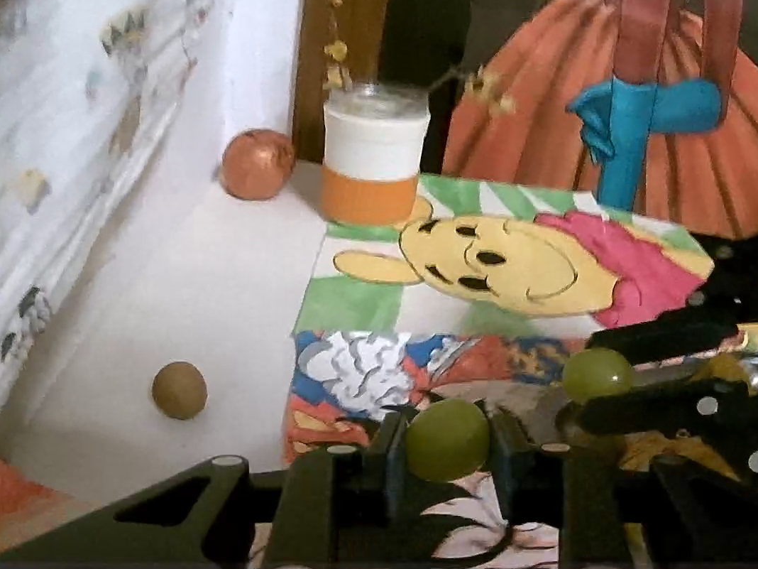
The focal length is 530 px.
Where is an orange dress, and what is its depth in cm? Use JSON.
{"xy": [621, 23], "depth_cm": 62.2}
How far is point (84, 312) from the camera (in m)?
0.25
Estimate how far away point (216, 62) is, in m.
0.40
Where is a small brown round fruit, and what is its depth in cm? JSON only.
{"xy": [179, 385], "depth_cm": 21.5}
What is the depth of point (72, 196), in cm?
18.4
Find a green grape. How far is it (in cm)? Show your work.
Pixel: (448, 436)
Opposite edges: (447, 399), (447, 481)
Apparent span = 481 − 399 = 82 px
True span ≈ 2.5 cm
Distance = focal length × true span / apparent span = 530 × 2.5 / 82 = 16.2 cm
